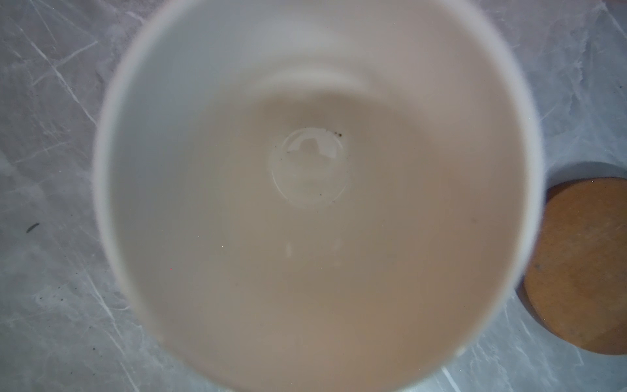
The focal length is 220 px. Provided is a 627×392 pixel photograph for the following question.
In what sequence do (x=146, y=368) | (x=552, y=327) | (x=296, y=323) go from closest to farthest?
1. (x=296, y=323)
2. (x=552, y=327)
3. (x=146, y=368)

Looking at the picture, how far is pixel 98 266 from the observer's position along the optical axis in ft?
0.578

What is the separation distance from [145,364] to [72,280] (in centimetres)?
8.6

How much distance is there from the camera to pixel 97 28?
0.181m

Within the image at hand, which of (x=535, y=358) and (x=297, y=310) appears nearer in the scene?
(x=297, y=310)

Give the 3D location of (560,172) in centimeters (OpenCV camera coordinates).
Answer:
(18.4, -1.3, 15.9)

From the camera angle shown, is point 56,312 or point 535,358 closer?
point 535,358

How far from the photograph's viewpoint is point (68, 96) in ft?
0.594

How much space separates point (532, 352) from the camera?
157mm

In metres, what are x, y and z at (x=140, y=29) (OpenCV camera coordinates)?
(-0.134, -0.124, 0.179)

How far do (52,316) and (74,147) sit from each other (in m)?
0.130

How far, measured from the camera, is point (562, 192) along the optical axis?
0.485 ft

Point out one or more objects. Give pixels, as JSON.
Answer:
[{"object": "white cup", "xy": [306, 203]}]

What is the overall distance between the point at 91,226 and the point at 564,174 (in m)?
0.362

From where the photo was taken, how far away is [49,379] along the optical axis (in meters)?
0.177

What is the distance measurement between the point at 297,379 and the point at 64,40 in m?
0.286

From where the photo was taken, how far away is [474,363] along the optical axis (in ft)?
0.521

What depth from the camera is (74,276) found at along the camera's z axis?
6.98 inches
